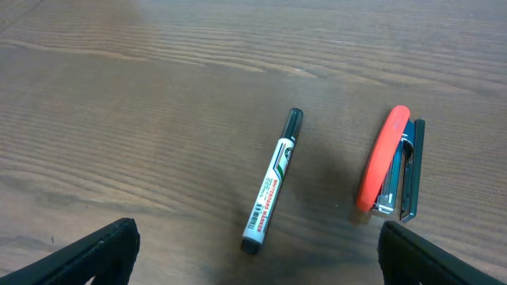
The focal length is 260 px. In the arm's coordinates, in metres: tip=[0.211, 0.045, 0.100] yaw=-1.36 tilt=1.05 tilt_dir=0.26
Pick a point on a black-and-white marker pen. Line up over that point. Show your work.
Black-and-white marker pen: pixel (256, 228)
Spot straight below the gripper: (267, 273)
Offset right in the picture ≈ -0.007 m
Offset up in the picture ≈ 0.029 m
Picture right, in the arm's axes = (cos(yaw), sin(yaw)) = (cos(-1.36), sin(-1.36)) = (0.209, -0.978)
Picture up, in the arm's axes = (-sin(yaw), cos(yaw)) = (0.978, 0.209)
Move = offset right × picture right + offset up × picture up = -0.007 × (0.209, -0.978) + 0.029 × (0.978, 0.209) = (0.027, 0.013) m
Target = tip + move = (0.211, 0.045) + (0.027, 0.013) = (0.238, 0.058) m
Distance to move = √(0.027² + 0.013²) = 0.030 m
Lined up before the move (within 0.02 m)? 0.030 ≥ 0.02, so no
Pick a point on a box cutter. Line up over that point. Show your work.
Box cutter: pixel (400, 138)
Spot straight below the gripper: (267, 273)
Offset right in the picture ≈ 0.114 m
Offset up in the picture ≈ 0.097 m
Picture right, in the arm's axes = (cos(yaw), sin(yaw)) = (cos(-1.36), sin(-1.36)) = (0.209, -0.978)
Picture up, in the arm's axes = (-sin(yaw), cos(yaw)) = (0.978, 0.209)
Move = offset right × picture right + offset up × picture up = 0.114 × (0.209, -0.978) + 0.097 × (0.978, 0.209) = (0.119, -0.091) m
Target = tip + move = (0.211, 0.045) + (0.119, -0.091) = (0.330, -0.046) m
Distance to move = √(0.119² + (-0.091)²) = 0.150 m
Lined up before the move (within 0.02 m)? 0.150 ≥ 0.02, so no
